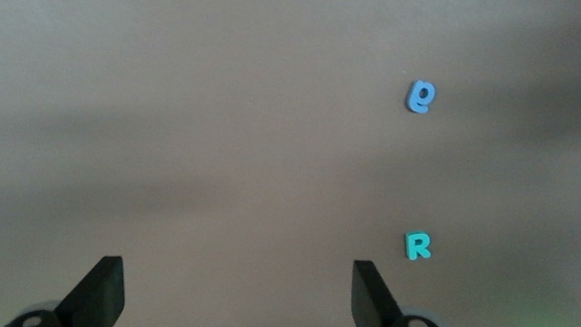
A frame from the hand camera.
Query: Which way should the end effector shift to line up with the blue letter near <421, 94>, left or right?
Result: right
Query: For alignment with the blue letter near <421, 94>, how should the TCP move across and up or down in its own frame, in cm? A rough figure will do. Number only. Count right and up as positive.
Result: (18, 8)
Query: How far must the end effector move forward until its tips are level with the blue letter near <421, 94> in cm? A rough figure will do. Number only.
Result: 26
